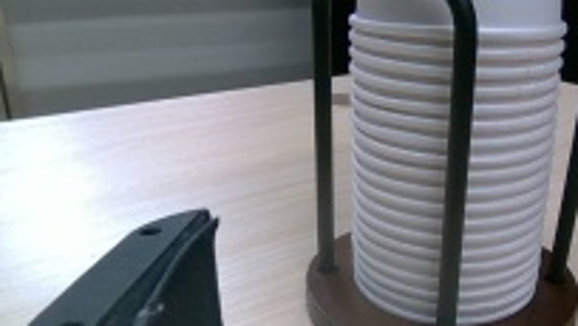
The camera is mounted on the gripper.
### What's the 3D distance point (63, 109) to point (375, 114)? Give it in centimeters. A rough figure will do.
about 152 centimetres

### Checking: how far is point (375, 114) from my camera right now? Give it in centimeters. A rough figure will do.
about 20 centimetres

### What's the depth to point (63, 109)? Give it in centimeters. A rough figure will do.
about 161 centimetres

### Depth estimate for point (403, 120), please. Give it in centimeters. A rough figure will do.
about 19 centimetres

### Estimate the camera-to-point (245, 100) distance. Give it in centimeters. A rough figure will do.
about 55 centimetres

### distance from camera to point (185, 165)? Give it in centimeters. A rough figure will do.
about 40 centimetres

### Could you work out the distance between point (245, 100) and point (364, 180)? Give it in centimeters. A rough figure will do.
about 35 centimetres

